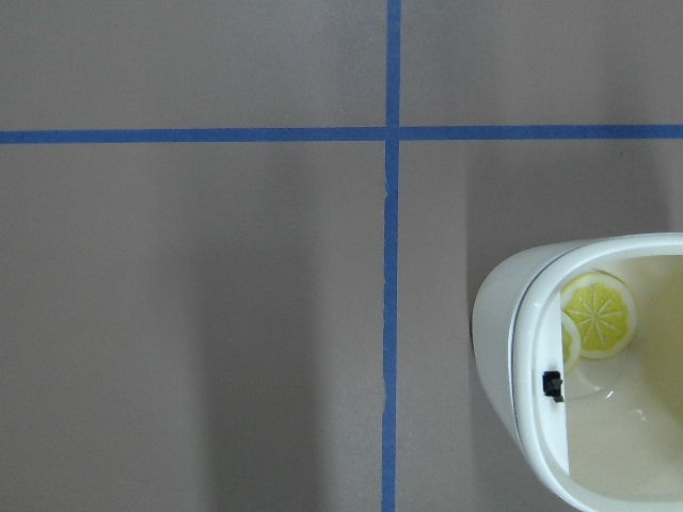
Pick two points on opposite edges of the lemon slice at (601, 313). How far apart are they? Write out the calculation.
Actual span ~ 4.3 cm
Endpoints: (575, 324), (633, 301)
Span in the image = sqrt((633 - 575)**2 + (324 - 301)**2) = 62 px
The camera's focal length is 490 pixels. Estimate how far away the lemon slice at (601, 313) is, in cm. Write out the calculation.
Depth = focal length * actual span / span in the image = 490 * 4.3 / 62 = 34.0 cm
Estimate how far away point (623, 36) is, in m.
0.352
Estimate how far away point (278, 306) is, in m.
0.369
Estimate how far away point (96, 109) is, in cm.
37.6
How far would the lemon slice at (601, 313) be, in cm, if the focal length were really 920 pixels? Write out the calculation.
Depth = focal length * actual span / span in the image = 920 * 4.3 / 62 = 63.8 cm
